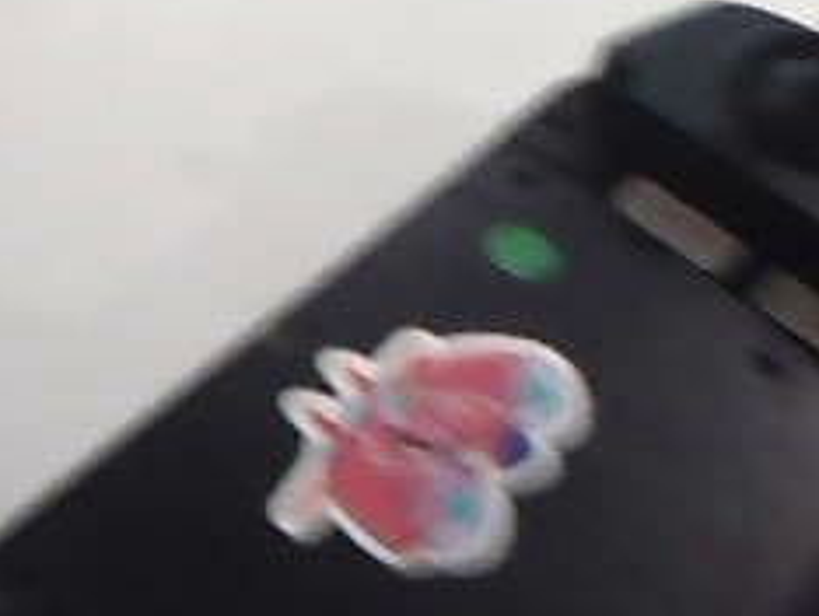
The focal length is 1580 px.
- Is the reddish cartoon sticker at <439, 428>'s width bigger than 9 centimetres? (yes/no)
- No
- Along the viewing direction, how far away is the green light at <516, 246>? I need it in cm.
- About 24.8 centimetres
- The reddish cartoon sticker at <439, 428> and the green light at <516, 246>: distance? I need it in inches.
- About 1.5 inches
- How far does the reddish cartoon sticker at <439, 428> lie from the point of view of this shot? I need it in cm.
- About 22.4 centimetres
